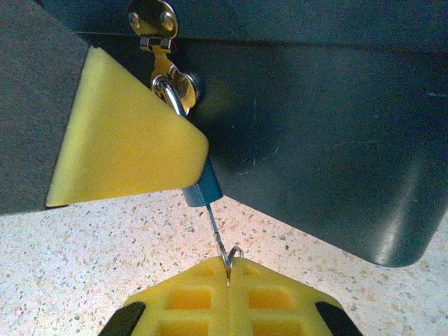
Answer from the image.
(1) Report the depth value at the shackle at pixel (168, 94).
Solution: Approximately 3.7 inches
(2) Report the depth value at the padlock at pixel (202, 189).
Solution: Approximately 3.3 inches
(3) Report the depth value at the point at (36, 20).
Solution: Approximately 1.9 inches
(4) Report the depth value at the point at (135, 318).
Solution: Approximately 2.3 inches
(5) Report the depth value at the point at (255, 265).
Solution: Approximately 3.3 inches
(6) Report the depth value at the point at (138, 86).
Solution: Approximately 2.4 inches
